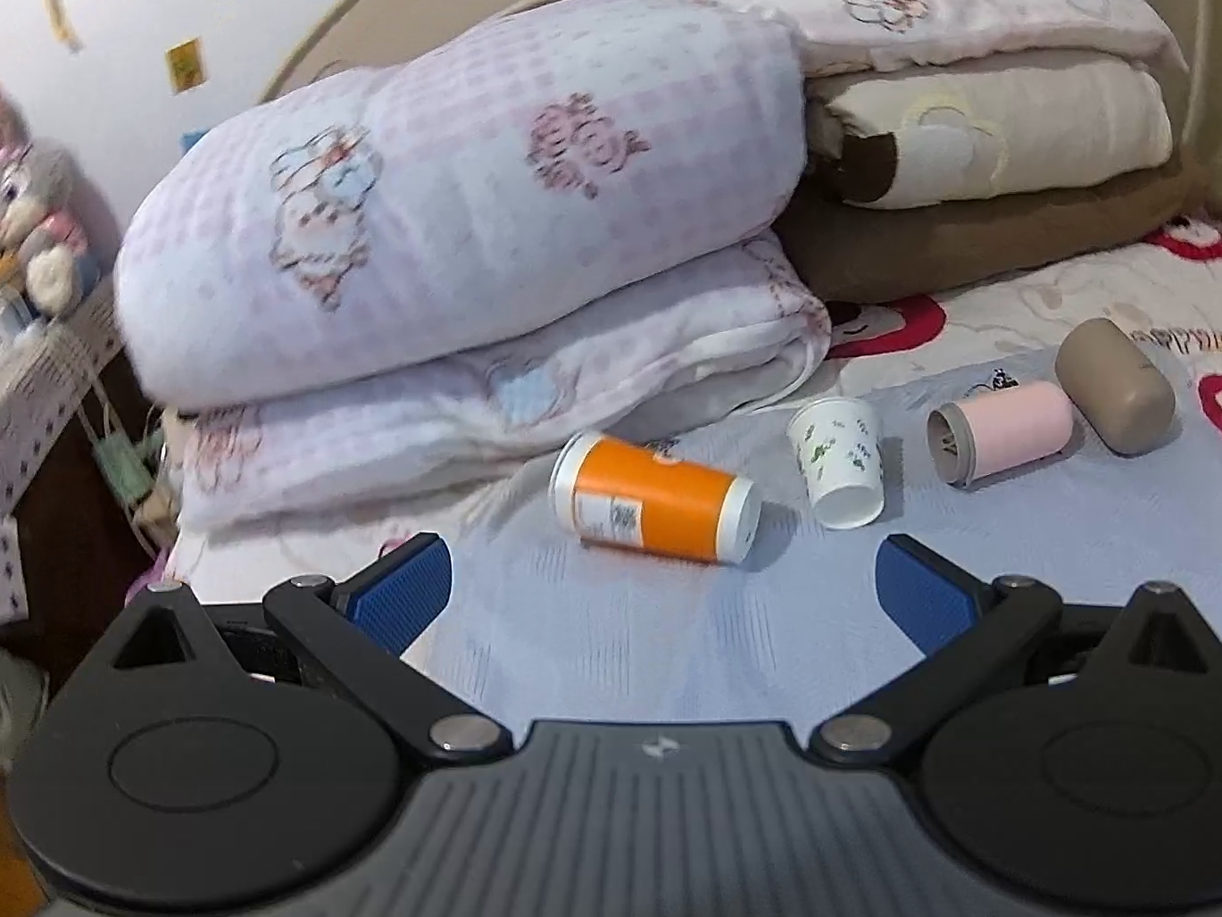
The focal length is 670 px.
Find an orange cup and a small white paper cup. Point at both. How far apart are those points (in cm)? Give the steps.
Orange cup: pixel (655, 501), depth ≈ 44.0 cm
Small white paper cup: pixel (838, 461), depth ≈ 44.6 cm
Difference in the image plane ≈ 12.9 cm
Depth difference = 44.6 - 44.0 = 0.6 cm
Straight-line distance = sqrt(difference in the image plane^2 + depth difference^2) = sqrt(12.9^2 + 0.6^2) = 12.9 cm
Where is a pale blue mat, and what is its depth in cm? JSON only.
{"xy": [649, 637], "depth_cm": 42.0}
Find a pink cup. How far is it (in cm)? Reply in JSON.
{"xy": [1001, 432], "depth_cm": 44.3}
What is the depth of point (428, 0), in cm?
80.6
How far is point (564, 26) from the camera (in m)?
0.508
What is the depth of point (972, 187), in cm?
62.9
